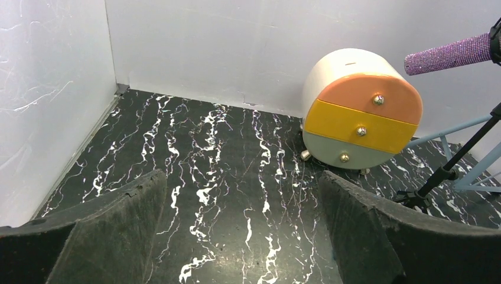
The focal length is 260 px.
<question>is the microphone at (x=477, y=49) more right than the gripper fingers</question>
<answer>yes</answer>
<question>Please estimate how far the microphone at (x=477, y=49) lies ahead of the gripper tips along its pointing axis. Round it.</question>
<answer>0.25 m.</answer>
